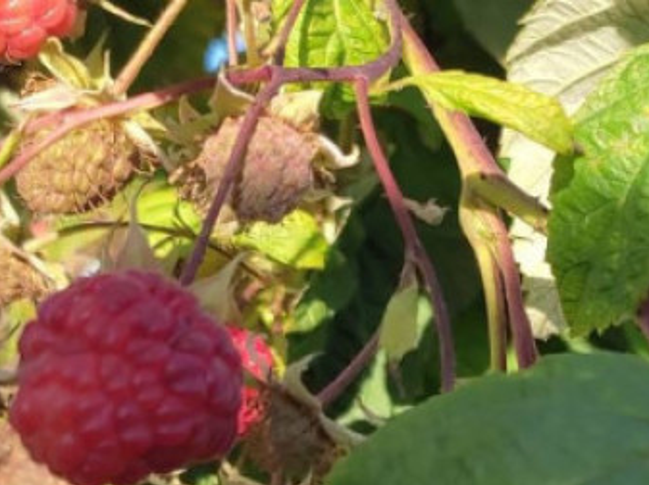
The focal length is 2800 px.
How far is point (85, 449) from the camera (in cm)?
25.9
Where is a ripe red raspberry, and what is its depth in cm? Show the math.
Location: (124, 382)
Edges: (18, 391), (239, 372)
Apparent size = sqrt((239 - 18)**2 + (391 - 372)**2) = 222 px
Physical size ~ 2.1 cm
Depth = focal length * physical size / apparent size = 2800 * 2.1 / 222 = 26.5 cm
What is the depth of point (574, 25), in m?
0.34
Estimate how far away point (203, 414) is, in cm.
26.3
